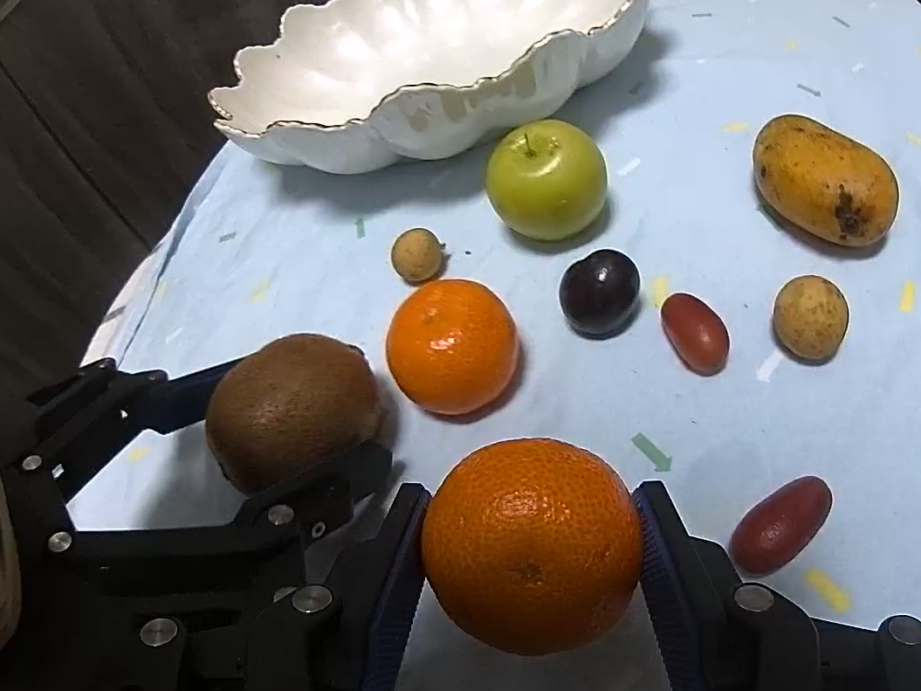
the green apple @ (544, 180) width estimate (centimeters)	4.6
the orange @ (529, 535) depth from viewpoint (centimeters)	9.3
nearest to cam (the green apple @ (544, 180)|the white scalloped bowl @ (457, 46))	green apple
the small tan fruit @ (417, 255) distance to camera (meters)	0.215
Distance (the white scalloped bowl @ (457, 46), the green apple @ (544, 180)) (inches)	9.0
